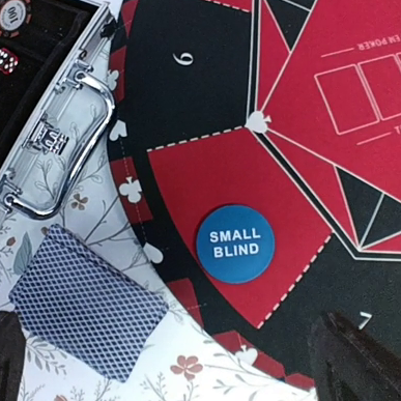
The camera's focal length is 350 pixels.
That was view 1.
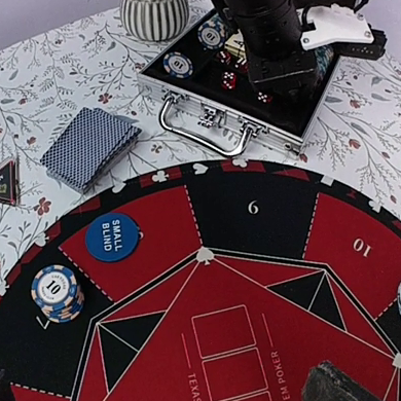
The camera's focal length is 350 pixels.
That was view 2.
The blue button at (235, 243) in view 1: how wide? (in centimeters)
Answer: 4.9 cm.
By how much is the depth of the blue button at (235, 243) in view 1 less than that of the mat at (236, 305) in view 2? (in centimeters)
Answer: 6.5 cm.
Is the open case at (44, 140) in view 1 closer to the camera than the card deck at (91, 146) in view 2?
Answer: Yes.
